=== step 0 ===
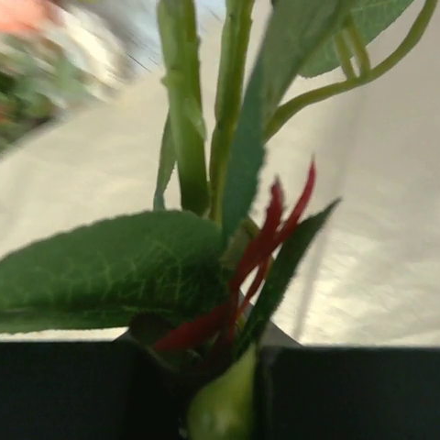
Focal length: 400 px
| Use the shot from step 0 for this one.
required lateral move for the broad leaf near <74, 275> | Left. |
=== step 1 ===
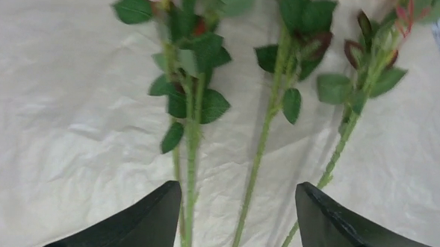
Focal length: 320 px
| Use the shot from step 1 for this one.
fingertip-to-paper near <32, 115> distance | 26.7 cm. |
